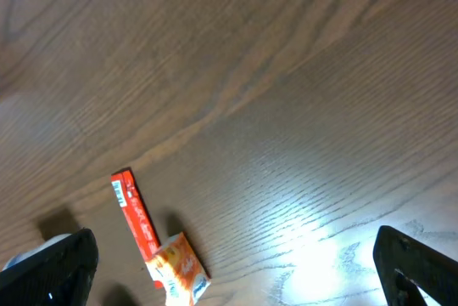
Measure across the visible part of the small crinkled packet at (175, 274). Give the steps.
Physical size ≈ 4.9 cm
Opposite edges: (162, 283), (198, 261)
Size in the image = √((198 − 162)² + (283 − 261)²) = 42 px
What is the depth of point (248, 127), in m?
0.284
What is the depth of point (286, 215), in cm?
29.4
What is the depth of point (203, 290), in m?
0.330
